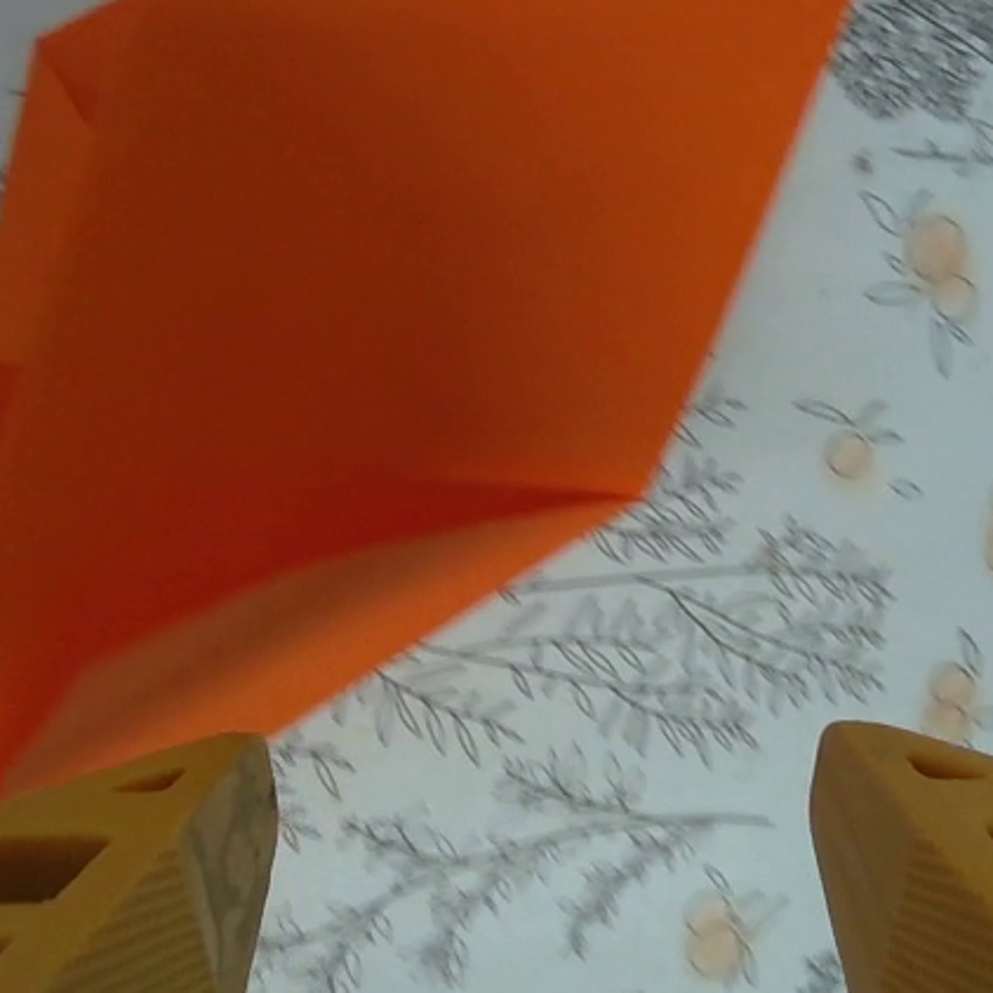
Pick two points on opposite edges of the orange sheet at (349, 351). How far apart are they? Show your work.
Actual size ≈ 10.7 cm
Opposite edges: (2, 216), (651, 469)
Size in the image = √((651 - 2)² + (469 - 216)²) = 697 px
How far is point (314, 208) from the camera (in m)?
0.118
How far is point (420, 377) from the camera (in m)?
0.133
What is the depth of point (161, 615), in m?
0.131
